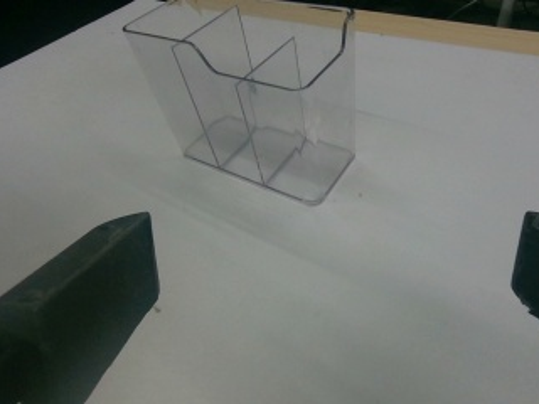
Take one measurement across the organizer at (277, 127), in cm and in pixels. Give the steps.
Real size ≈ 12.9 cm
Opposite edges: (159, 101), (352, 101)
Size in pixels = 352 - 159 = 193 px
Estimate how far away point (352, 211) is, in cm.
23.2
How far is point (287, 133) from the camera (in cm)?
19.9
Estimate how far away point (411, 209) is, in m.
0.227
